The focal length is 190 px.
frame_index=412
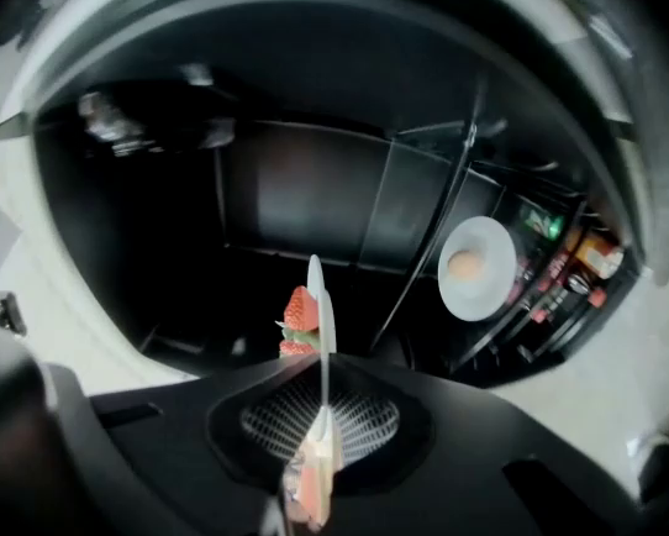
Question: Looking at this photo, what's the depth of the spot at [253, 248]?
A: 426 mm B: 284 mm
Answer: A

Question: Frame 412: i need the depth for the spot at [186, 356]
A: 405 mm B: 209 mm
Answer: B

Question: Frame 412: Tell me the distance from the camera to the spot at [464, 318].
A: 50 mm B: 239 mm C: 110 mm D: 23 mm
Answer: B

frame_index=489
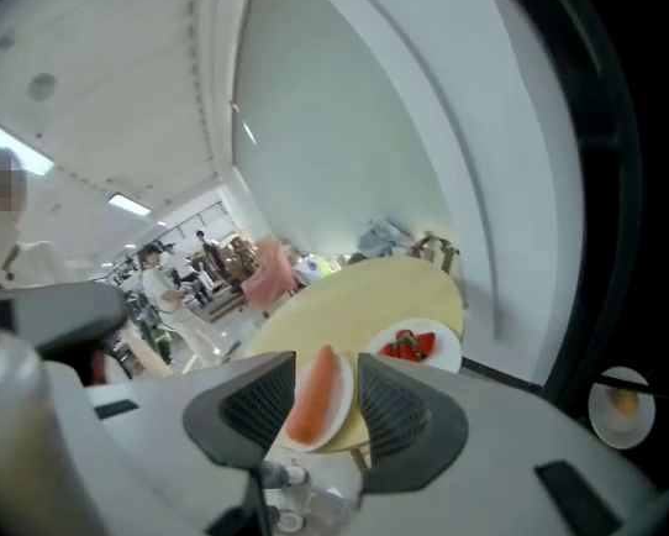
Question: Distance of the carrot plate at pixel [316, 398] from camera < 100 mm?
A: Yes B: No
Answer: B

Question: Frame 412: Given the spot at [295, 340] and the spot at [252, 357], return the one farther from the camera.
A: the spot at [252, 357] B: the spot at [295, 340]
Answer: A

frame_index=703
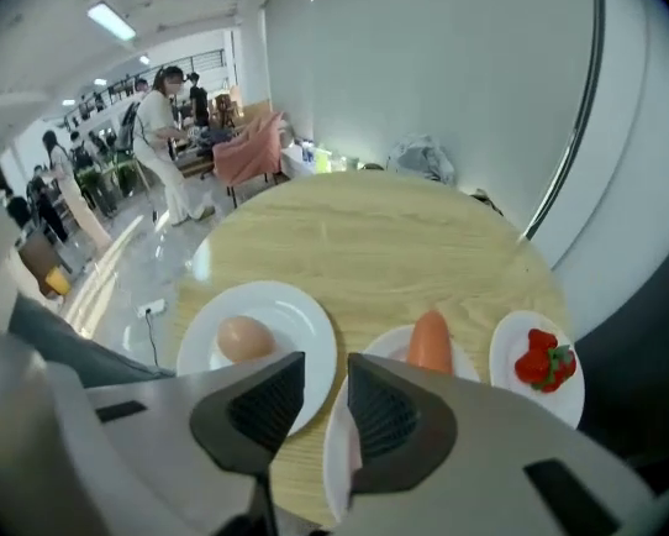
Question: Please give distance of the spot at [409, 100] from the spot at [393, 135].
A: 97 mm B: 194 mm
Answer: B

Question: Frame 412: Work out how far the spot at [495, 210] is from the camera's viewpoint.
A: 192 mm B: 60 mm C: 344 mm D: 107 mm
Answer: C

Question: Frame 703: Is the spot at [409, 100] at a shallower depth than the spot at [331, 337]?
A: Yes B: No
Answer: B

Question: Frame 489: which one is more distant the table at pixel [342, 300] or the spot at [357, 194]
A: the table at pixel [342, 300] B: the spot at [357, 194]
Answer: B

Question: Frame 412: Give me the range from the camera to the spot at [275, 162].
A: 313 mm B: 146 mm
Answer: A

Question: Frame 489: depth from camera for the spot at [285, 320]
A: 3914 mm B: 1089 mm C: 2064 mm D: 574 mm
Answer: D

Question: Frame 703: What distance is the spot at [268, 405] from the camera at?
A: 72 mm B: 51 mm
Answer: A

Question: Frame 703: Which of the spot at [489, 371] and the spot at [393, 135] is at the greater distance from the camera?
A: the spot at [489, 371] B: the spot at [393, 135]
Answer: B

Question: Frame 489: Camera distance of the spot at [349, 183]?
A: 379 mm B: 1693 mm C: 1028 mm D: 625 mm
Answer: C

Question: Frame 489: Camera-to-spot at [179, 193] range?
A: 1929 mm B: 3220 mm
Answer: B

